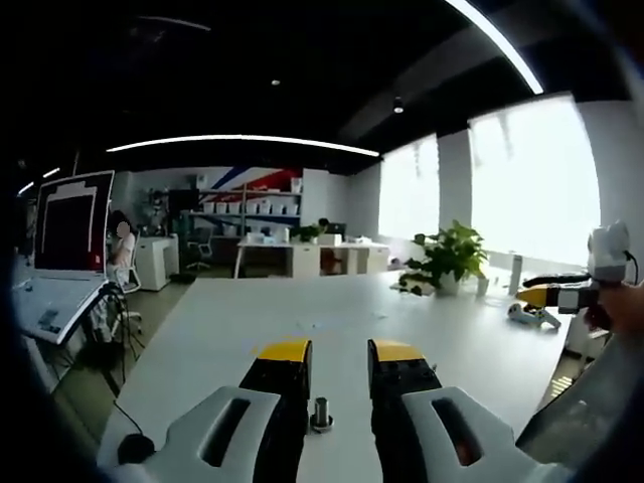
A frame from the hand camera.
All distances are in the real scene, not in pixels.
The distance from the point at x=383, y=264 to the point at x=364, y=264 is 0.322 metres.
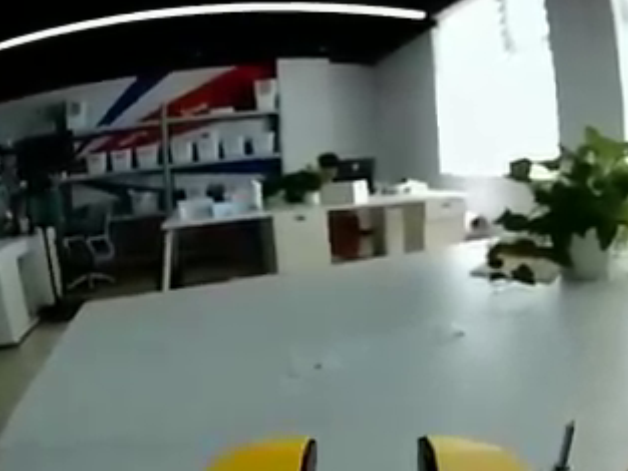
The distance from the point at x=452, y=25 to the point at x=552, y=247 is 3.783 metres.
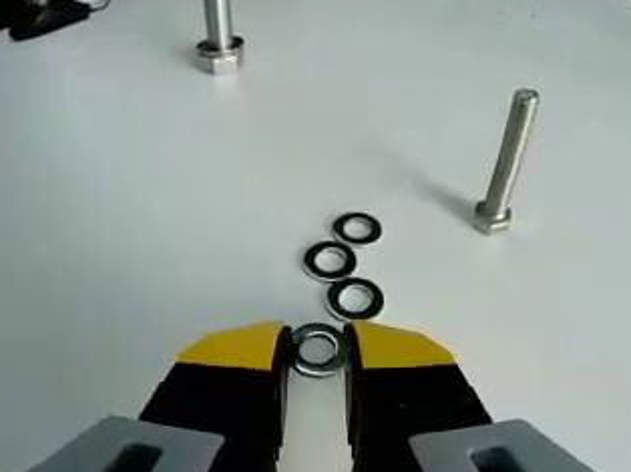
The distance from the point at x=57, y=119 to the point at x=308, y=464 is 0.239 metres.
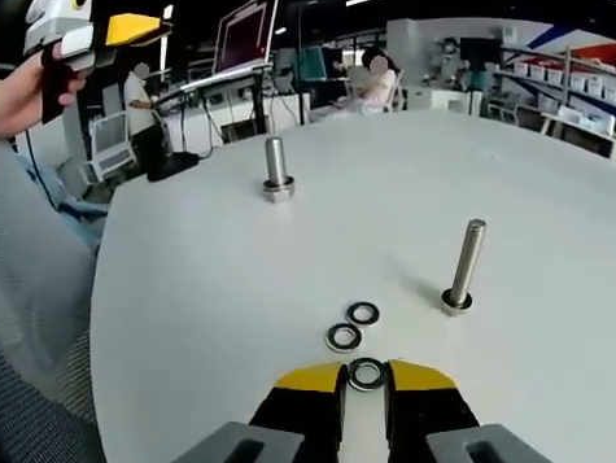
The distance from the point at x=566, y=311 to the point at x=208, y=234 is 0.296 metres.
